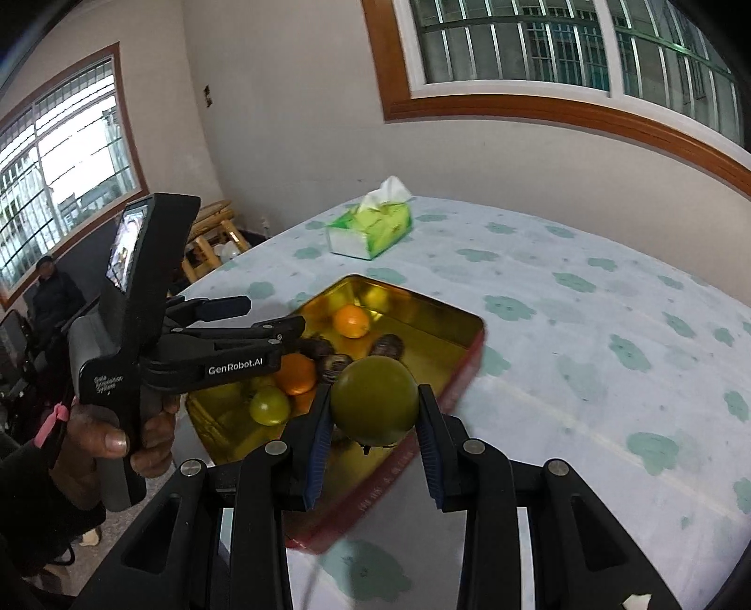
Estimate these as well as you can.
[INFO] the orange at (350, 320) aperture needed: 4.1 cm
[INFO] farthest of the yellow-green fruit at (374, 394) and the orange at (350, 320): the orange
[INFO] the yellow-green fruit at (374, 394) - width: 3.2 cm
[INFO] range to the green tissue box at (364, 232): 43.8 cm
